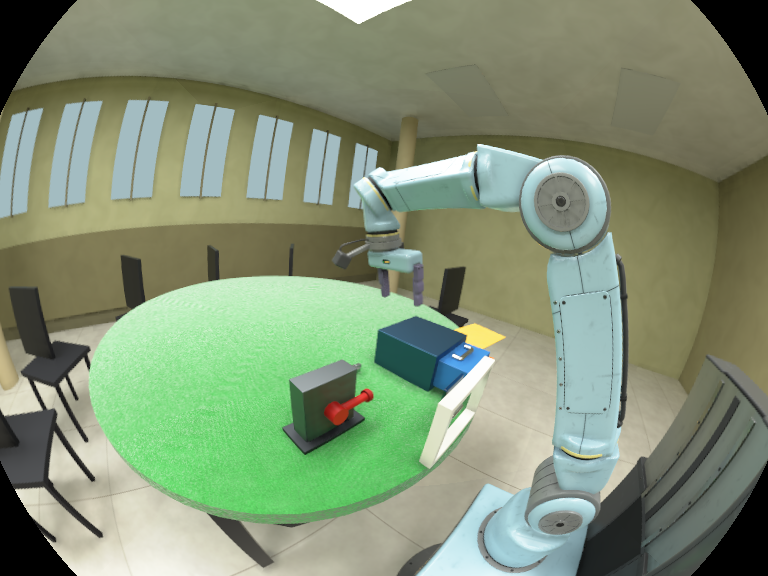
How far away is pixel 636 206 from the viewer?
2.12 meters

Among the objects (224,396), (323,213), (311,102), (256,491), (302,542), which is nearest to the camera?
(256,491)

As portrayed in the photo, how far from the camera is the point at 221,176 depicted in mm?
2547

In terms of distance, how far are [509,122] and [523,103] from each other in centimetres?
65.0

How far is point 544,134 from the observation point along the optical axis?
2738 millimetres

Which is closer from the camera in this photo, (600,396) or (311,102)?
(600,396)

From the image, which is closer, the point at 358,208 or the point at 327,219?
the point at 327,219

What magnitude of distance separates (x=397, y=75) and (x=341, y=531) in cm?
374.2

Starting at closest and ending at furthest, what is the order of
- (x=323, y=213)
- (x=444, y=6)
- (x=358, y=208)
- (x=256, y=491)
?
1. (x=256, y=491)
2. (x=444, y=6)
3. (x=323, y=213)
4. (x=358, y=208)

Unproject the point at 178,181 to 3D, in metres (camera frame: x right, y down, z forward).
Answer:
(-2.468, -1.279, 2.152)

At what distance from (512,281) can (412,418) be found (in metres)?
3.57

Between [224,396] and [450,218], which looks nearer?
[224,396]

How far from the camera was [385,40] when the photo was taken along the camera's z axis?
1.51 metres

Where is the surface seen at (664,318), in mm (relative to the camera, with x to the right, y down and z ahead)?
(3945, 429, 1962)

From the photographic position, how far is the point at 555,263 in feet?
0.70

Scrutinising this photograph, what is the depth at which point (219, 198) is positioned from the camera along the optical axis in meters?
2.65

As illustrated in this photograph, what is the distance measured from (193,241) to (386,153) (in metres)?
3.89

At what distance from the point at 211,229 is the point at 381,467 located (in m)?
3.29

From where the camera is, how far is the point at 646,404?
57.27 inches

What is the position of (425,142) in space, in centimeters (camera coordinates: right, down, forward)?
(78.0, -273.6, 419.3)

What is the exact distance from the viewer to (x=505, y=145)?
327.4cm

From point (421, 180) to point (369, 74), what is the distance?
2.94 metres

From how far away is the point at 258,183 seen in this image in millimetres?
2973
